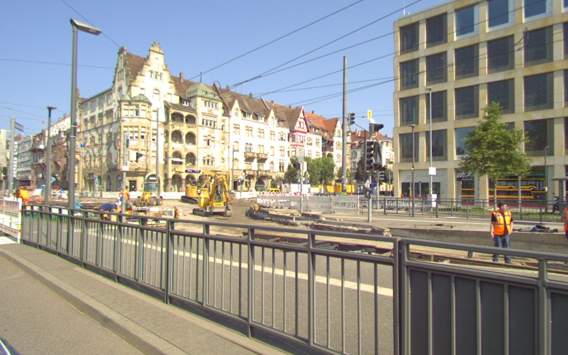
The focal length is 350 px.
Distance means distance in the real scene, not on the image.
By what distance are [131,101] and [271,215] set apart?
145ft

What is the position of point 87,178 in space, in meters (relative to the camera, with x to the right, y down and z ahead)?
(-37.88, 0.26, 69.14)

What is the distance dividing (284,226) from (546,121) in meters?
24.0

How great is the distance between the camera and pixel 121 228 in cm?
1308

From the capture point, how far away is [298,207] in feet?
80.6

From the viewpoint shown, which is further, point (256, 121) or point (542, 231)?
point (256, 121)

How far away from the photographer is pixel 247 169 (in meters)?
74.9

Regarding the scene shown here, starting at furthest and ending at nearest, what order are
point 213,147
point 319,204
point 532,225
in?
point 213,147
point 319,204
point 532,225

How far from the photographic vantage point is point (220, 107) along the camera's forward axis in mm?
67454

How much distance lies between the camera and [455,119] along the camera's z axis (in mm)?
33191

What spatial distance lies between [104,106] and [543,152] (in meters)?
65.5

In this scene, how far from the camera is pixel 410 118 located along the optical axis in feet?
120

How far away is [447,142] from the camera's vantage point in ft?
110

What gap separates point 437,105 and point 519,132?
11.3 m

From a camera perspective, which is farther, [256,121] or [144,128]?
[256,121]

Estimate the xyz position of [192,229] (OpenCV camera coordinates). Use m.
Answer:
(-4.55, 2.53, 17.81)

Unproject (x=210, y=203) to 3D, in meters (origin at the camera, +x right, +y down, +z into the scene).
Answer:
(-5.57, 1.91, 26.95)

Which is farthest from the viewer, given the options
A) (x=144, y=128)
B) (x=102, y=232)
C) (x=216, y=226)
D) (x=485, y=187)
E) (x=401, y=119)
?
(x=144, y=128)

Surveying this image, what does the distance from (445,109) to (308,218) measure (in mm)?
22496

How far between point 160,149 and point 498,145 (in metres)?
50.9

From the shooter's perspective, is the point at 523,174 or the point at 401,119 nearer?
the point at 523,174

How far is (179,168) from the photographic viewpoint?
60894mm

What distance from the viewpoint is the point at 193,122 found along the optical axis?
64.9 meters
